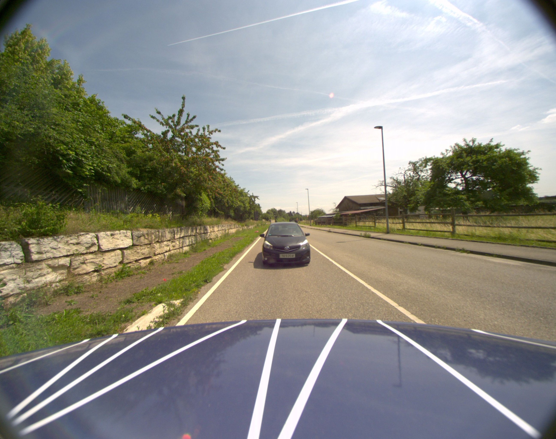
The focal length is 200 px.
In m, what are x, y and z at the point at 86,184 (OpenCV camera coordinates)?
(-6.74, -1.29, 6.84)

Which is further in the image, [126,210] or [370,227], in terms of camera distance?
[370,227]

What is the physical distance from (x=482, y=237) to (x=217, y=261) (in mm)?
12403

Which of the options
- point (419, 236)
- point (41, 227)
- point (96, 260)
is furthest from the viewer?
point (419, 236)

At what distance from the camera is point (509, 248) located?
25.1 feet

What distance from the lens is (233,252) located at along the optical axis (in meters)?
10.4

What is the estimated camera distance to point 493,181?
1847cm

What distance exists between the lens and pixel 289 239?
7.42 metres

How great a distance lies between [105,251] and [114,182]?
3.36 meters

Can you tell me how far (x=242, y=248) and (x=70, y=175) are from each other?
7765mm

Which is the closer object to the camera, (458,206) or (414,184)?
(458,206)

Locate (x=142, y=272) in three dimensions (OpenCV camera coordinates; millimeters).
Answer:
(-4684, 1734, 6715)

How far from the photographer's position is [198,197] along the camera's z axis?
49.2ft

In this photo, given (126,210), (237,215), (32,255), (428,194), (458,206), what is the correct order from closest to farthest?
(32,255) < (126,210) < (458,206) < (428,194) < (237,215)

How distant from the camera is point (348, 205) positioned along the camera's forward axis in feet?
158

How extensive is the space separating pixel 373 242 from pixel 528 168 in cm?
1638

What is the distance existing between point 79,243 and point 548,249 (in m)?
14.7

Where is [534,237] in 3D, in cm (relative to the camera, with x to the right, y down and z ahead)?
(1067, 66, 814)

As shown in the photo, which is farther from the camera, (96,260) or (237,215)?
(237,215)

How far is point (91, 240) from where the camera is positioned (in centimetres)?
517

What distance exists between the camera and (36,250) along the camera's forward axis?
3893 mm

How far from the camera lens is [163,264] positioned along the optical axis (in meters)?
8.05

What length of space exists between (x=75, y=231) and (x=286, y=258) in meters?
5.91
